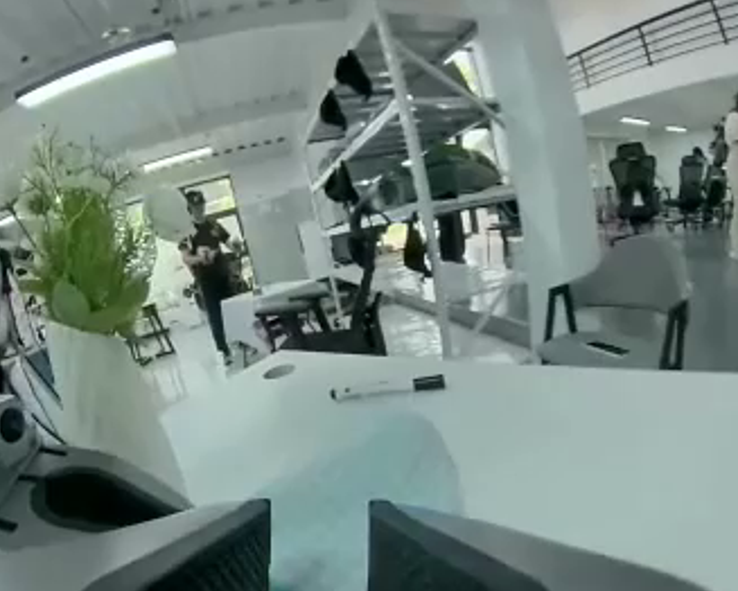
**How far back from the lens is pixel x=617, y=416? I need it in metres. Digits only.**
0.289

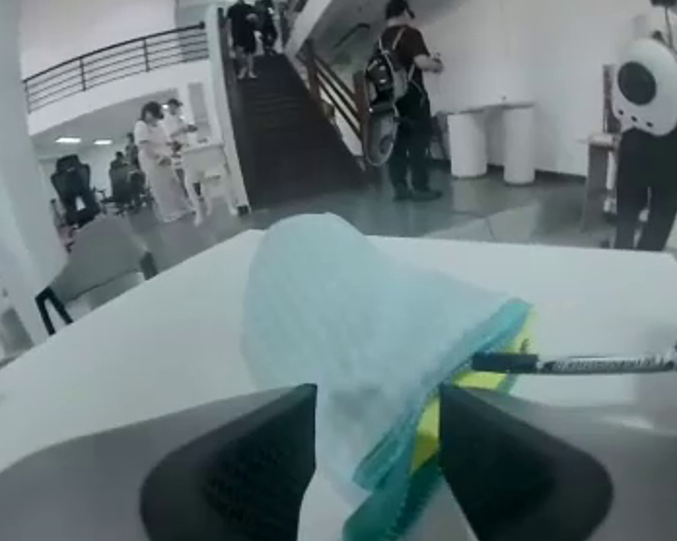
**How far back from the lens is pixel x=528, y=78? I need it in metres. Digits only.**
2.127

